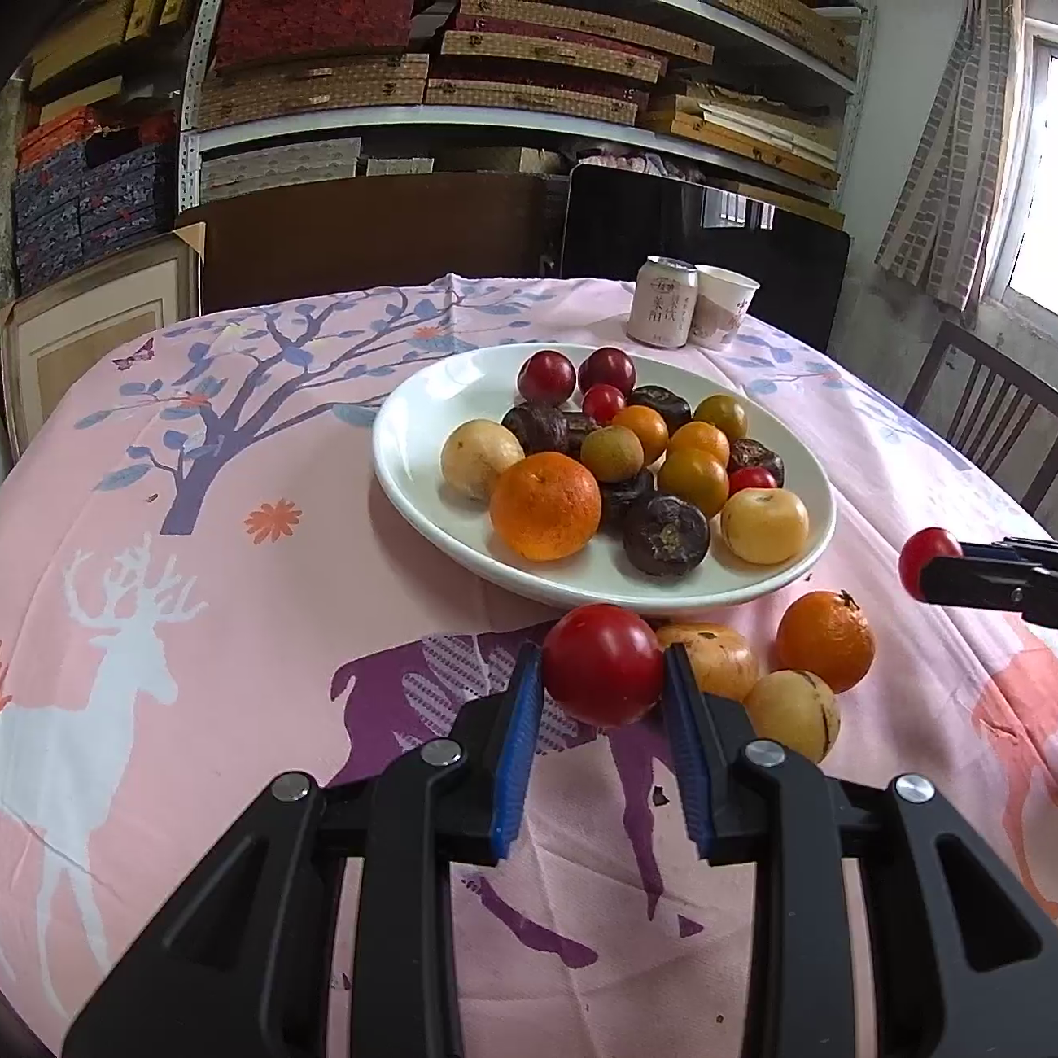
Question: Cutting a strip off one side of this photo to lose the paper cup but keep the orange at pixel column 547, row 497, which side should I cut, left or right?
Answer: Right.

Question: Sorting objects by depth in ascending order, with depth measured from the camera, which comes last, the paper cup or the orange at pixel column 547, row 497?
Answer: The paper cup.

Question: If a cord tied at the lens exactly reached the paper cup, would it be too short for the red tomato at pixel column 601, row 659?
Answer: No.

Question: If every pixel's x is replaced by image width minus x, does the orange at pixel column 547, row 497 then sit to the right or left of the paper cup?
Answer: Right.

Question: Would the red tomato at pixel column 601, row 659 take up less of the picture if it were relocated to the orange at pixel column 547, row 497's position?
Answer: Yes.

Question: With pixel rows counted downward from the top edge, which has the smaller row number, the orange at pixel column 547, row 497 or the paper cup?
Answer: The paper cup.

